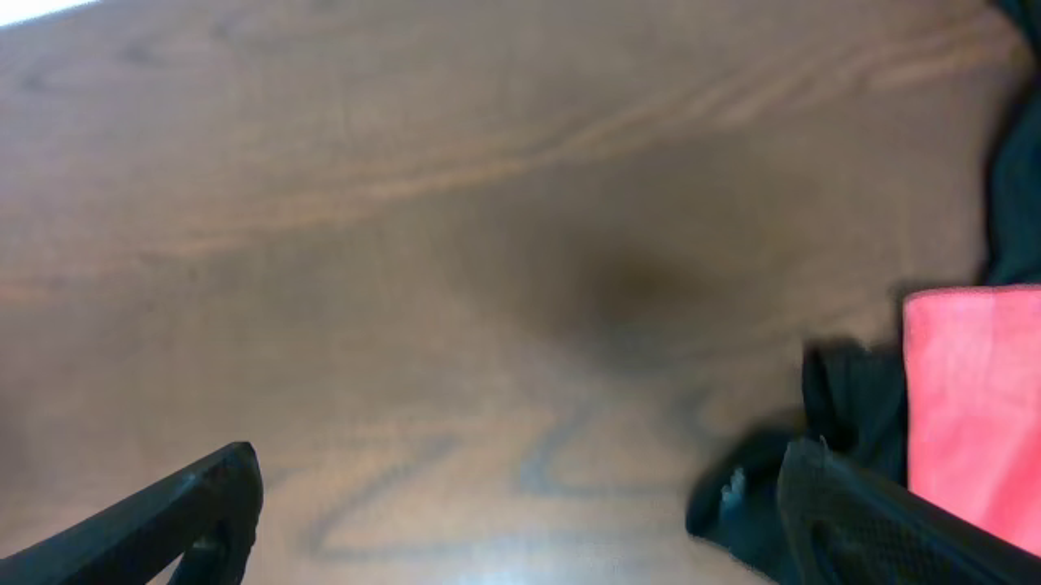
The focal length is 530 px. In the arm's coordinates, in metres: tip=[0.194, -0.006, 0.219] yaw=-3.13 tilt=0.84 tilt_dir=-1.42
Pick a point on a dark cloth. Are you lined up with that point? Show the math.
Dark cloth: pixel (854, 382)
Where the gripper would land if lowered vertically: (579, 505)
Gap right in the picture ≈ 0.159 m
Gap up in the picture ≈ 0.065 m
Picture right, in the arm's axes = (cos(yaw), sin(yaw)) = (cos(-3.13), sin(-3.13)) = (-1.000, -0.012)
Picture up, in the arm's axes = (-sin(yaw), cos(yaw)) = (0.012, -1.000)
Move = gap right × picture right + gap up × picture up = 0.159 × (-1.000, -0.012) + 0.065 × (0.012, -1.000) = (-0.158, -0.067) m
Target = tip + move = (0.194, -0.006) + (-0.158, -0.067) = (0.036, -0.073) m
Distance to move = √((-0.158)² + (-0.067)²) = 0.172 m
Lined up (within 0.02 m)? 0.172 ≥ 0.02, so no
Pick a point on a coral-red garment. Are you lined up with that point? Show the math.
Coral-red garment: pixel (970, 325)
Where the gripper would land if lowered vertically: (579, 505)
Gap right in the picture ≈ 0.217 m
Gap up in the picture ≈ 0.091 m
Picture right, in the arm's axes = (cos(yaw), sin(yaw)) = (cos(-3.13), sin(-3.13)) = (-1.000, -0.012)
Picture up, in the arm's axes = (-sin(yaw), cos(yaw)) = (0.012, -1.000)
Move = gap right × picture right + gap up × picture up = 0.217 × (-1.000, -0.012) + 0.091 × (0.012, -1.000) = (-0.216, -0.094) m
Target = tip + move = (0.194, -0.006) + (-0.216, -0.094) = (-0.022, -0.100) m
Distance to move = √((-0.216)² + (-0.094)²) = 0.236 m
Lined up (within 0.02 m)? 0.236 ≥ 0.02, so no
